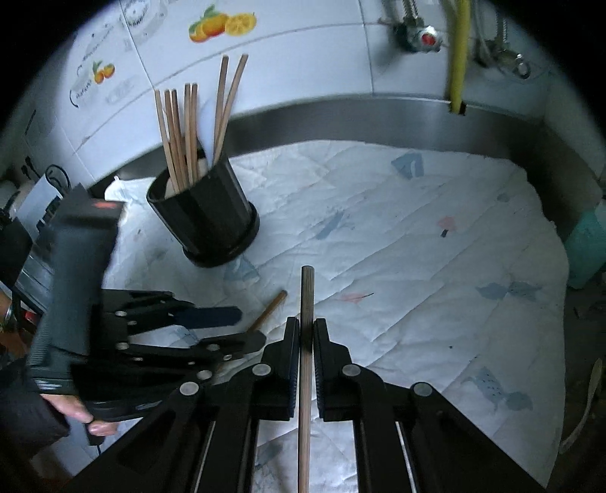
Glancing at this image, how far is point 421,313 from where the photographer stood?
0.615 ft

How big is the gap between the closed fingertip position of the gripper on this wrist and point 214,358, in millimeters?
63

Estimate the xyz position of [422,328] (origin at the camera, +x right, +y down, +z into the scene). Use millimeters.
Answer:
(103, 59, 179)

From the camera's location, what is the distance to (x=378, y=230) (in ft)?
0.823

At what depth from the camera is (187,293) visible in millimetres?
256

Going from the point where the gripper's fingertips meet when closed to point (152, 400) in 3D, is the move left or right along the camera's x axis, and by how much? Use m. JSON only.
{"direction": "left", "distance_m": 0.078}

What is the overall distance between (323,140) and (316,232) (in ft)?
0.470

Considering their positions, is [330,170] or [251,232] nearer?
[251,232]

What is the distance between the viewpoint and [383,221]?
256 mm

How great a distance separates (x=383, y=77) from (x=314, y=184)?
191 mm

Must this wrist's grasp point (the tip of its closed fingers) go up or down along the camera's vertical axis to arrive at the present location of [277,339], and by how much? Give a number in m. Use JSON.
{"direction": "down", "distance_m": 0.035}

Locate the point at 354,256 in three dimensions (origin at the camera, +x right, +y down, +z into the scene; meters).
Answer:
(0.052, -0.005, 0.239)

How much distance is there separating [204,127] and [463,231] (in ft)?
1.073

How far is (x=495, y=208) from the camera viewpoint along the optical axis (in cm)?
21.9

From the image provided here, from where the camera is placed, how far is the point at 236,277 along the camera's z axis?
25.6 cm

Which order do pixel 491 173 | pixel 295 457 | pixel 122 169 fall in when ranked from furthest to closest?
pixel 122 169
pixel 491 173
pixel 295 457

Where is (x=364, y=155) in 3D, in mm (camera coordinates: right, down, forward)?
(82, -144, 286)

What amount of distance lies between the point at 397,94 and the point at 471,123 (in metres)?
0.118

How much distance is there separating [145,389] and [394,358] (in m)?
0.179

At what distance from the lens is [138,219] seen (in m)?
0.392

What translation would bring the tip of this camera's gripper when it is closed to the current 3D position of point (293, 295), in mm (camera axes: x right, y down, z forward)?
(-12, -2, 98)

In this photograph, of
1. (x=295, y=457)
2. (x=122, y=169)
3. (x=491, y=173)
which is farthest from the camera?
(x=122, y=169)

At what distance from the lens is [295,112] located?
0.883 feet

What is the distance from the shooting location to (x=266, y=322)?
0.709ft

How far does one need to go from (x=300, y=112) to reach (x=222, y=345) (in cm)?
29.2

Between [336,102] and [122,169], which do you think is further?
[122,169]

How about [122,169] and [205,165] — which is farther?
[122,169]
